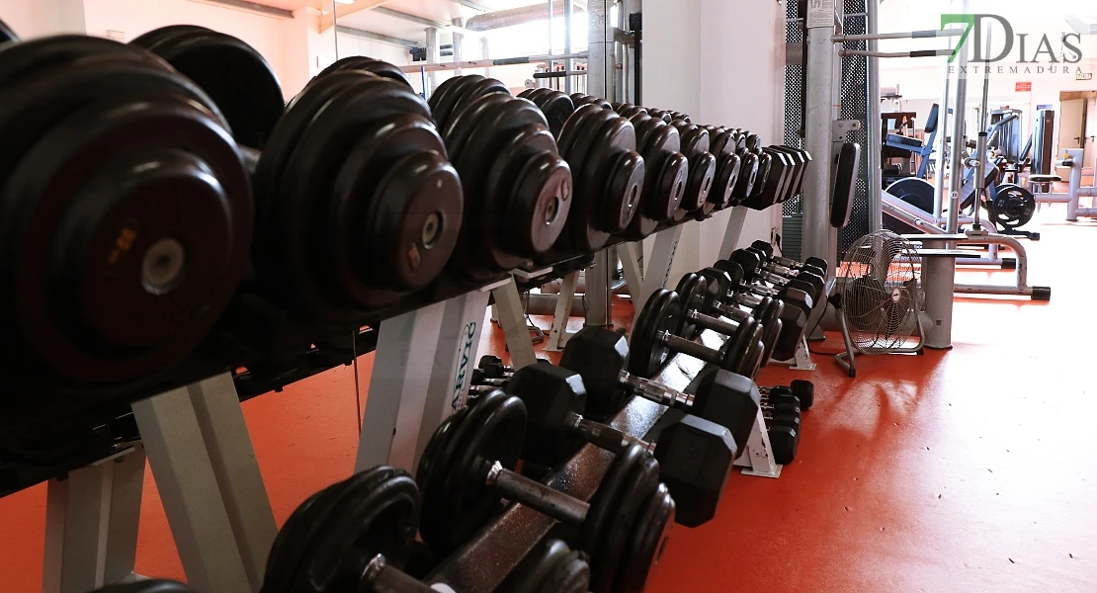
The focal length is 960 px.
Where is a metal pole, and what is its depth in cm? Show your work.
Position in the image: (982, 139)
Edge pixels: (975, 229), (988, 30)
Apparent size = √((988 − 975)² + (229 − 30)²) = 199 px
True size ≈ 93.6 cm
Depth = focal length × true size ÷ apparent size = 960 × 93.6 ÷ 199 = 451.5 cm
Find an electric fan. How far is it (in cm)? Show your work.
Position in the image: (879, 298)
Edge pixels: (855, 375), (884, 230)
Apparent size = √((884 − 855)² + (375 − 230)²) = 148 px
True size ≈ 47.7 cm
Depth = focal length × true size ÷ apparent size = 960 × 47.7 ÷ 148 = 309.4 cm
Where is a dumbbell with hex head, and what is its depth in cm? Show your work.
Position in the image: (674, 451)
Edge pixels: (507, 391), (726, 479)
Apparent size = √((726 − 507)² + (479 − 391)²) = 236 px
True size ≈ 31.5 cm
Depth = focal length × true size ÷ apparent size = 960 × 31.5 ÷ 236 = 128.1 cm
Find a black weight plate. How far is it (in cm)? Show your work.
Position in the image: (320, 192)
Edge pixels: (302, 314), (369, 76)
Apparent size = √((369 − 302)² + (314 − 76)²) = 247 px
True size ≈ 22.0 cm
Depth = focal length × true size ÷ apparent size = 960 × 22.0 ÷ 247 = 85.5 cm
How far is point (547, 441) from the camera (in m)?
1.295
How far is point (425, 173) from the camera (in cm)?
87.5
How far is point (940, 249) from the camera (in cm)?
321.3
